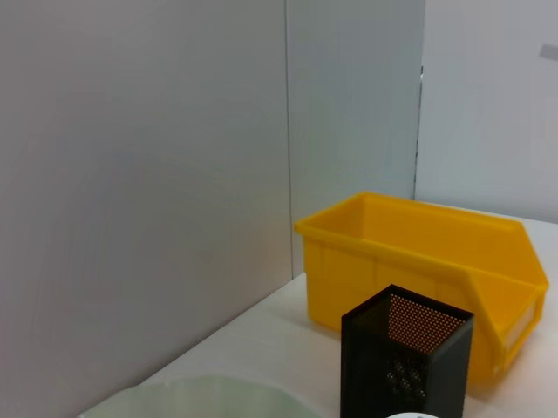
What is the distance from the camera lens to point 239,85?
1.796ft

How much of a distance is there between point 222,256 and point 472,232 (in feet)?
0.87

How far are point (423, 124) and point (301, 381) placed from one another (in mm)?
598

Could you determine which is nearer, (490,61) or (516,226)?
(516,226)

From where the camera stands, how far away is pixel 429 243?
59.6 cm

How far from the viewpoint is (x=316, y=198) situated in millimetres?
710

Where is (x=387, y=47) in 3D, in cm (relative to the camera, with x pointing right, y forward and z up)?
(17.2, 80.2, 24.7)

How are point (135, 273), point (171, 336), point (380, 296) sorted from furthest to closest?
point (171, 336)
point (135, 273)
point (380, 296)

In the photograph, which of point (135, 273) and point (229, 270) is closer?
point (135, 273)

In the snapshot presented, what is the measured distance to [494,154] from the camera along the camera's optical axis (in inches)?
35.51

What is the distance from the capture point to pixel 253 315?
2.012ft

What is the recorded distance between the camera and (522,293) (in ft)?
1.76

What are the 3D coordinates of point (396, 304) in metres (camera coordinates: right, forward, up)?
(0.102, 0.440, -0.077)

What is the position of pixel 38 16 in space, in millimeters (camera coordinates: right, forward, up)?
(-162, 370, 135)

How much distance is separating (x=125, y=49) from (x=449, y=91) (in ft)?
2.10

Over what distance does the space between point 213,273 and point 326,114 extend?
0.27 m

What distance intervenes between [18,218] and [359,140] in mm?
516

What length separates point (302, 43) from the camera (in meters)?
0.62

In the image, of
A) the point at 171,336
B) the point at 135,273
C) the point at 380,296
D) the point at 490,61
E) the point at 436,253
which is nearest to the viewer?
the point at 380,296

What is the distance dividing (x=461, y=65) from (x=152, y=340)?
0.68m

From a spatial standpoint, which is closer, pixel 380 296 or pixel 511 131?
pixel 380 296

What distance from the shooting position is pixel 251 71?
55.9cm

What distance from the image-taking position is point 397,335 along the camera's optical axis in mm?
447
